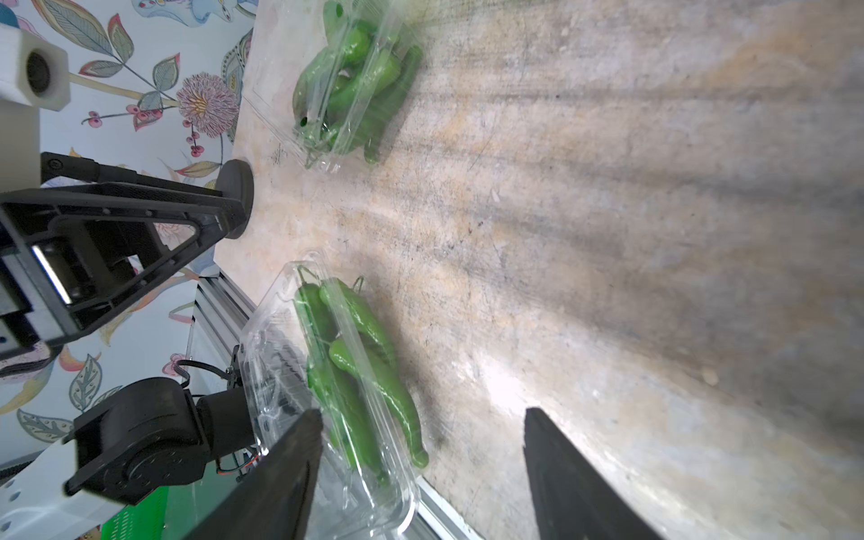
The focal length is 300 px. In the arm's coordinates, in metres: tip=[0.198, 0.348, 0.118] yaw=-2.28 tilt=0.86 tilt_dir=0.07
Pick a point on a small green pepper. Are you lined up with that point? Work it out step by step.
Small green pepper: at (388, 385)
Going straight down, the gripper lands at: (537, 369)
Gap right in the image ≈ -0.086 m
Gap up in the image ≈ -0.016 m
Image right, in the arm's axes = (cos(yaw), sin(yaw)) = (cos(-2.28), sin(-2.28)) = (-0.651, -0.759)
Image up, in the arm's axes = (-sin(yaw), cos(yaw)) = (0.759, -0.651)
Move = gap right × image right + gap up × image up = -0.086 × (-0.651, -0.759) + (-0.016) × (0.759, -0.651) = (0.044, 0.076) m
Goal = tip + move = (0.198, 0.348) + (0.044, 0.076) = (0.242, 0.424) m
Distance to move = √(0.044² + 0.076²) = 0.088 m
Lined up (within 0.02 m)? 0.088 ≥ 0.02, so no
